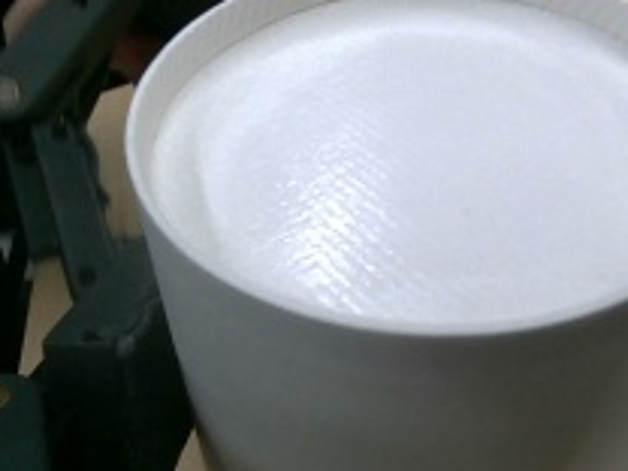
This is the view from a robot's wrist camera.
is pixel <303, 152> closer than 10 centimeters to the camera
Yep.
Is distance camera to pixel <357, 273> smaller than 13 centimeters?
Yep.
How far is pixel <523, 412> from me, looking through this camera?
Approximately 5.4 centimeters.
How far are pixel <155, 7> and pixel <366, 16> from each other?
Approximately 8.4 centimeters.
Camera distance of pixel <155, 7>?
Approximately 14.5 centimeters.
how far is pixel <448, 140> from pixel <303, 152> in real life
Approximately 1.5 centimeters.
